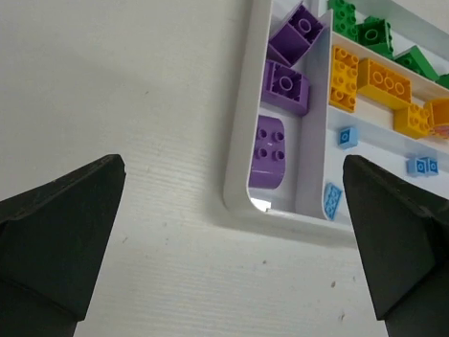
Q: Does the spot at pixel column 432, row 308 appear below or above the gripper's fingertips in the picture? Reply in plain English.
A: The spot at pixel column 432, row 308 appears below the gripper's fingertips in the picture.
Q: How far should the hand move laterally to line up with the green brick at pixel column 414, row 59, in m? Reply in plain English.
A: The side-to-side move that centers the gripper on the green brick at pixel column 414, row 59 is 0.184 metres right.
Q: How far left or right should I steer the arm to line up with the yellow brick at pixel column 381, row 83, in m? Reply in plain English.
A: For the fingers to line up with the yellow brick at pixel column 381, row 83, the hand should shift 0.140 metres right.
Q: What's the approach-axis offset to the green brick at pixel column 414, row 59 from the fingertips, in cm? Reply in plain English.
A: Counting only the direction the gripper points, the green brick at pixel column 414, row 59 is ahead of the jaw tips by 23.0 centimetres.
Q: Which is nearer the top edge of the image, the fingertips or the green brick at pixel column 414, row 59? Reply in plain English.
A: The green brick at pixel column 414, row 59 is nearer the top of the image than the fingertips.
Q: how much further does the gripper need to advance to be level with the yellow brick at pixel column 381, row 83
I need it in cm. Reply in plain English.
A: The axial distance from the jaws to the yellow brick at pixel column 381, row 83 is 19.4 centimetres.
